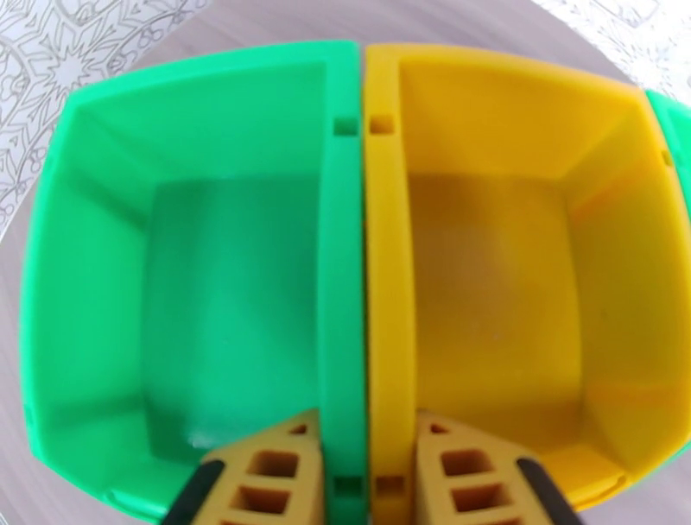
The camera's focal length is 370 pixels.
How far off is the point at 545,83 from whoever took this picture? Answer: 10.3cm, roughly.
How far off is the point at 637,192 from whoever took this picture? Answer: 11.2cm, roughly.
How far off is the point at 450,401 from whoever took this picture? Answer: 14.5cm, roughly.
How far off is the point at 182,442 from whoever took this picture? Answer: 13.6cm, roughly.
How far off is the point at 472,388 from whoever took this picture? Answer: 14.7cm, roughly.
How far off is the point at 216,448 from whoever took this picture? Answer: 13.7cm, roughly.
